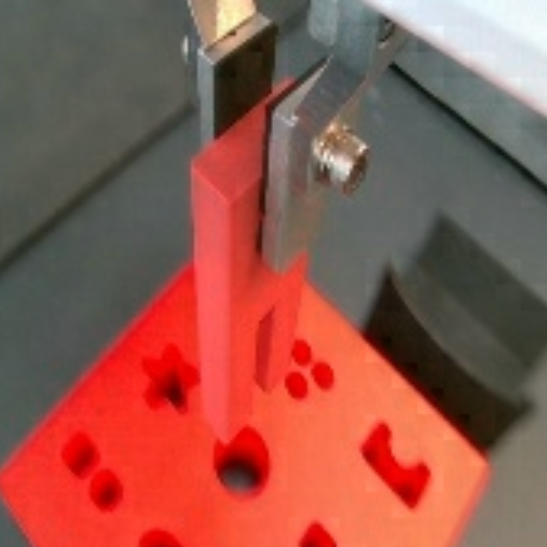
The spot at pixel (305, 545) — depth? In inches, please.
It's about 13 in away.

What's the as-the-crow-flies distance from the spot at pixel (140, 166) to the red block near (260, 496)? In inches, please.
It comes to 11 in.

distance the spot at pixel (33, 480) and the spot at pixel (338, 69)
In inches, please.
11 in or so.

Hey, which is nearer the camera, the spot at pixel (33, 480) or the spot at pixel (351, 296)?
Closer: the spot at pixel (33, 480)

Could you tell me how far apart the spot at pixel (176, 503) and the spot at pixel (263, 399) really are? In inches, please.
~3 in

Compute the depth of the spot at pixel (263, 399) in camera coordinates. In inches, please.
It's roughly 13 in from the lens.

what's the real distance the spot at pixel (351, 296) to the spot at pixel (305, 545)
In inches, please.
The distance is about 7 in.

